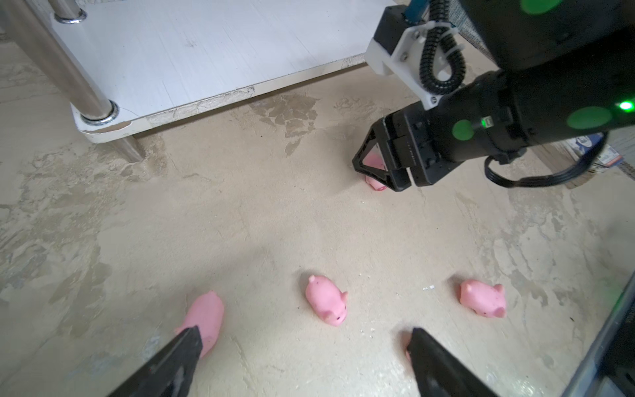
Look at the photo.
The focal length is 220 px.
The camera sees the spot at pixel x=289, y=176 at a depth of 0.291 meters.
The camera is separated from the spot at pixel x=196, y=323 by 0.185 meters.
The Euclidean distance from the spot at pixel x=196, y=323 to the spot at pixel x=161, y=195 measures 0.141 meters.
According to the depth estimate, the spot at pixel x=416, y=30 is 0.187 meters from the camera.
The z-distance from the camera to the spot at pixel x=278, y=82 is 0.278 meters.
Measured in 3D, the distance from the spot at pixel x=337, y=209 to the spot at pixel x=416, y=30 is 0.183 meters.
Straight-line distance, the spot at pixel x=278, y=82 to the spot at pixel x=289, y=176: 0.110 meters.
